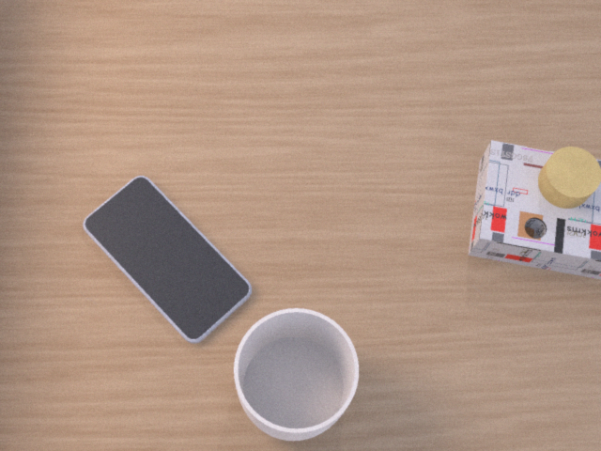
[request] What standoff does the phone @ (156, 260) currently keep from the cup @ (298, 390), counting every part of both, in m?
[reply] 0.04 m.
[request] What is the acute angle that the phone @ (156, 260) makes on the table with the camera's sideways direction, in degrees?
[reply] 46 degrees.
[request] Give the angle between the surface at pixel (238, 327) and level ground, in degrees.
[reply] 0 degrees.
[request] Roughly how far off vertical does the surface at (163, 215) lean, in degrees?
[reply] 90 degrees.
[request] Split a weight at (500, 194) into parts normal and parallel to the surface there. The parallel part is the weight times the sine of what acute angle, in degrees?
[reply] 0 degrees.
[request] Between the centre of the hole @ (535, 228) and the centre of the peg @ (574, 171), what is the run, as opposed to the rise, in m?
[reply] 0.05 m.
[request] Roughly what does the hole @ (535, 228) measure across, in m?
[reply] 0.02 m.
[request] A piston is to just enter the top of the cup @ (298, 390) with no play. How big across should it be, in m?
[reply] 0.09 m.
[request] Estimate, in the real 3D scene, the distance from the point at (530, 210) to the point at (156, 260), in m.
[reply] 0.31 m.
